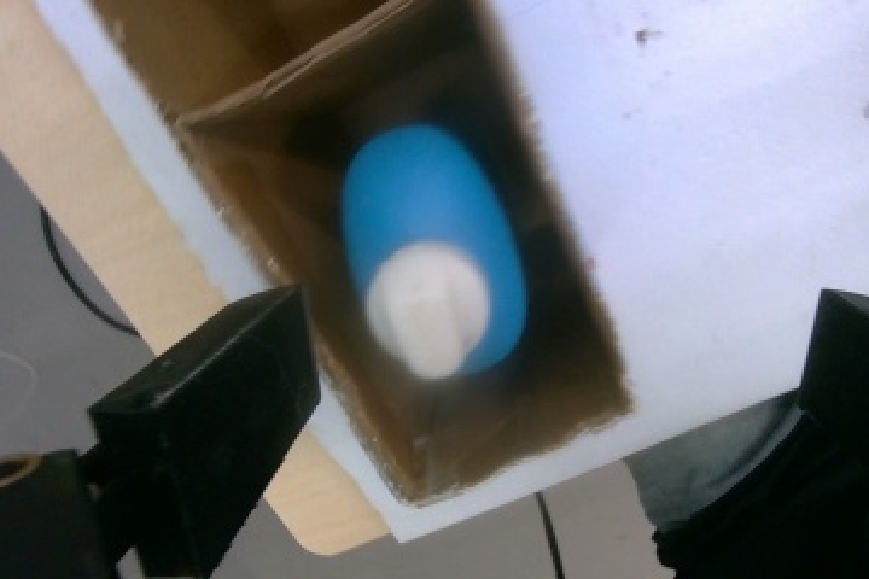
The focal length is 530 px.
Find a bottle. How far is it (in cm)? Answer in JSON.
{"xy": [433, 268], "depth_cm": 13.6}
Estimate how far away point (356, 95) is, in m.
0.287
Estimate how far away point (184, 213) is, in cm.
33.1
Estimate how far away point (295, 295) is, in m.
0.092
